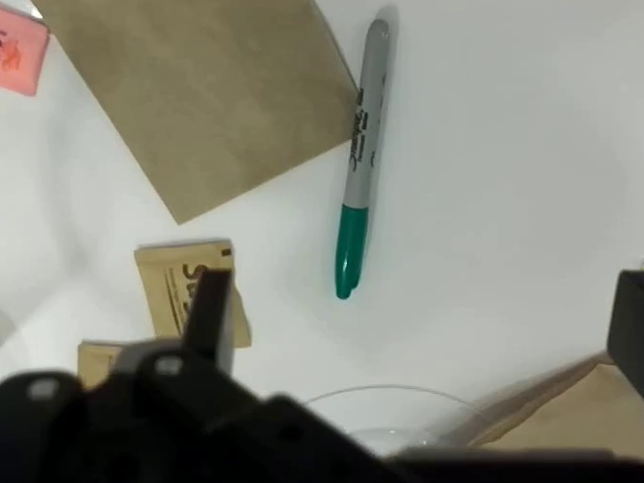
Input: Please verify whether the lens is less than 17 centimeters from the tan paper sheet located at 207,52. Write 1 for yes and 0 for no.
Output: 0
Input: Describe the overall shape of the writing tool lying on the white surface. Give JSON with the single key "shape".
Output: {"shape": "long, thin cylinder"}
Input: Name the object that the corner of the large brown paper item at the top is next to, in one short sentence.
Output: It is next to the marker.
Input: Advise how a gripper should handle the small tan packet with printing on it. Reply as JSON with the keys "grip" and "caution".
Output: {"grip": "pinch lightly by an edge", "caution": "avoid squeezing hard or tearing the packet"}
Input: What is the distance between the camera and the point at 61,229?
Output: 34.0 centimeters.
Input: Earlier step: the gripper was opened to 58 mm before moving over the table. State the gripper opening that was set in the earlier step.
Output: 58 mm
